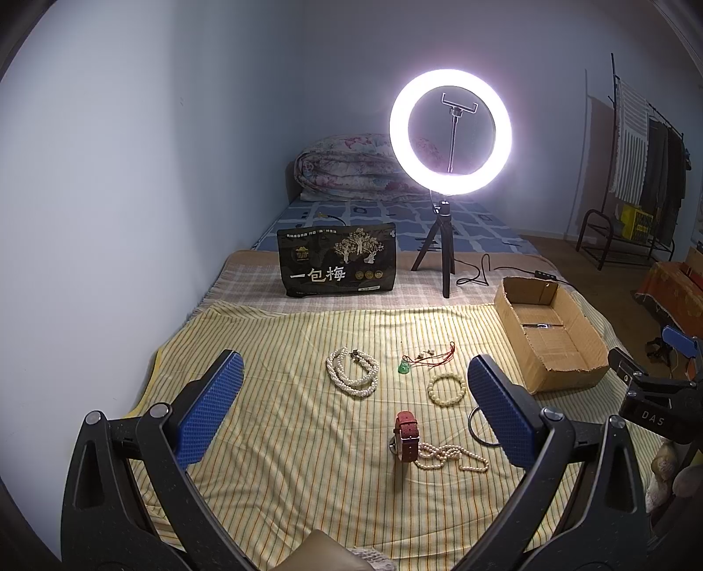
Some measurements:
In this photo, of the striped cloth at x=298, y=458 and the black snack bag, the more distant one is the black snack bag.
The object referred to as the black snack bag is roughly 9.4 inches long.
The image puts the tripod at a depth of 21.9 inches.
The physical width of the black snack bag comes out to 5.6 inches.
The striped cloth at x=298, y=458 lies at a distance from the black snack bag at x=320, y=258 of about 14.8 inches.
